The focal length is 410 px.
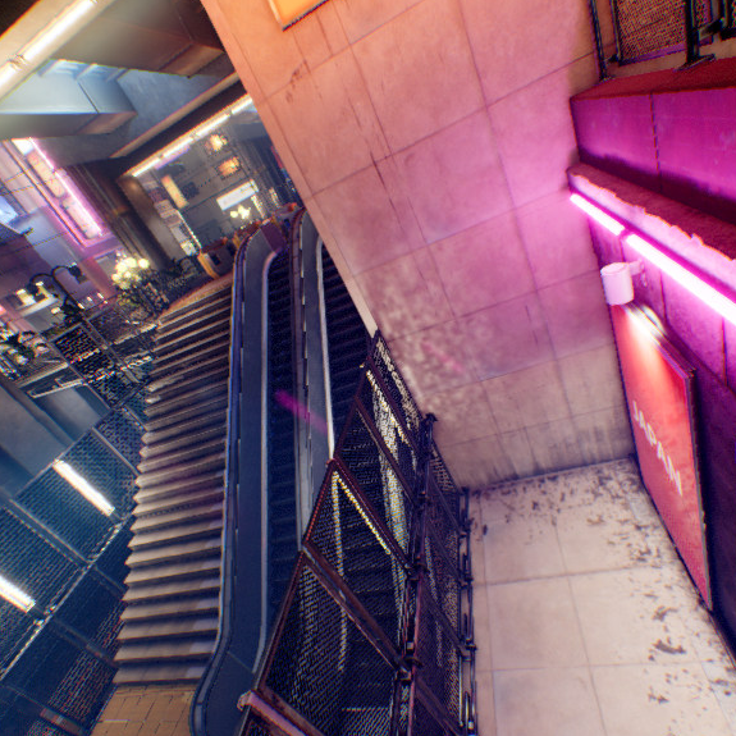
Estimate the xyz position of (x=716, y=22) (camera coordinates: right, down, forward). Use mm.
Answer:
(2772, -2743, 3242)

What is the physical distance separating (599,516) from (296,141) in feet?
29.2

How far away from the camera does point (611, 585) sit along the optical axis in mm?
6856

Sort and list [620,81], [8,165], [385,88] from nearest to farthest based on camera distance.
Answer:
[620,81], [385,88], [8,165]

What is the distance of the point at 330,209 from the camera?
7207 mm

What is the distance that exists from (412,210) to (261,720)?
22.2 feet

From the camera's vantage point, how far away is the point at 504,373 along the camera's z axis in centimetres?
825

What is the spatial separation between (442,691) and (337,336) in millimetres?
8023

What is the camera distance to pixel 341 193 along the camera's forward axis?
7046mm

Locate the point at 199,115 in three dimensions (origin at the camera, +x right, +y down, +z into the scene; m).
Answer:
(-8.49, -12.70, 21.51)

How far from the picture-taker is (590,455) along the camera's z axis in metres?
8.93

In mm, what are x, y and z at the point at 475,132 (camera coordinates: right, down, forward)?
(1633, -3544, 6243)

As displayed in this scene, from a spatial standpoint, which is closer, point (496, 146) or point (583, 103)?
point (583, 103)

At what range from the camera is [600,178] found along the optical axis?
5.04 metres

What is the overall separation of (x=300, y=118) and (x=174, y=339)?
9.59 meters

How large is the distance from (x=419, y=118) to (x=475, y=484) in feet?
25.8

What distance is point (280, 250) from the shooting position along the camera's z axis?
1454 centimetres

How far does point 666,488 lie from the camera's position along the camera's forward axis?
6101 mm

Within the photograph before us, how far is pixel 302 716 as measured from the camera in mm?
3332

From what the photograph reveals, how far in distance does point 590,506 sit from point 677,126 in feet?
24.2

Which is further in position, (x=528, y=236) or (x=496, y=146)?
(x=528, y=236)

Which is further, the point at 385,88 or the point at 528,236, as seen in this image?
the point at 528,236

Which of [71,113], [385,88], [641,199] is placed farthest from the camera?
[71,113]
